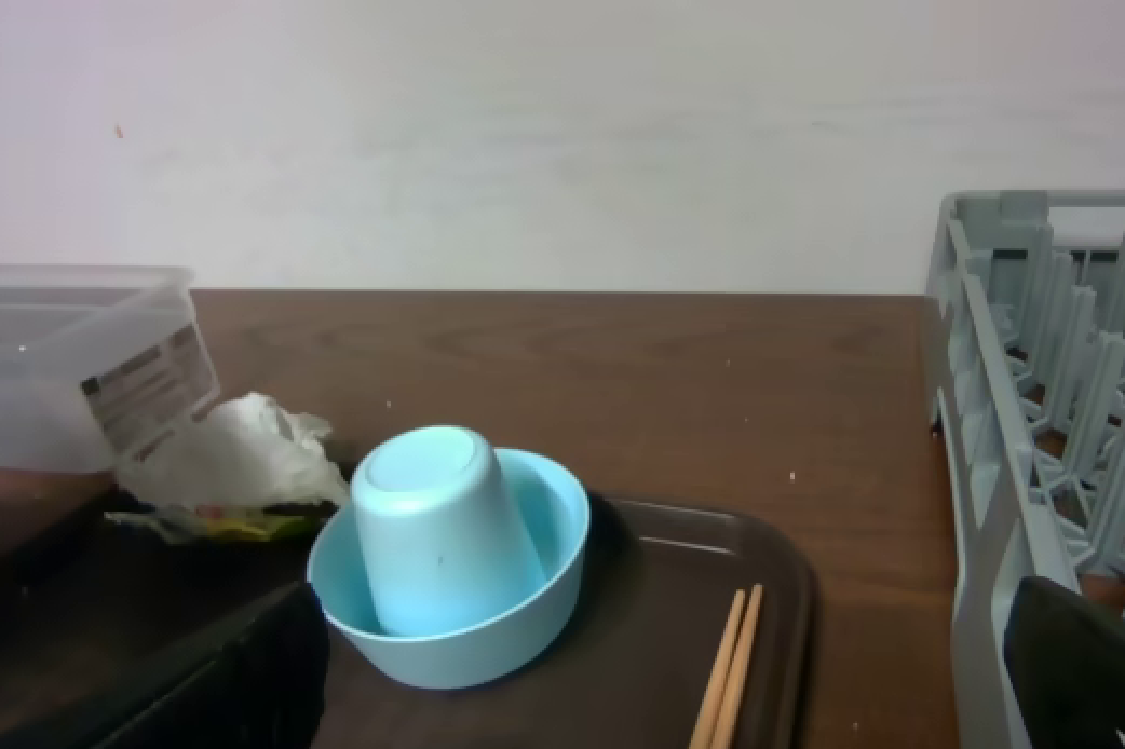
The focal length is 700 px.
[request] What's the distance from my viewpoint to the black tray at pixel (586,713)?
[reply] Maybe 27.4 cm.
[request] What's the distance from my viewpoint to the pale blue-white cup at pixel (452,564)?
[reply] Maybe 26.6 cm.
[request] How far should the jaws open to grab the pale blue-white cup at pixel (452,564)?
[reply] Somewhere near 6.0 cm.
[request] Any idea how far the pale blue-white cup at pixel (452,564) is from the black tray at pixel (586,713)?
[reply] About 7.9 cm, straight-line.
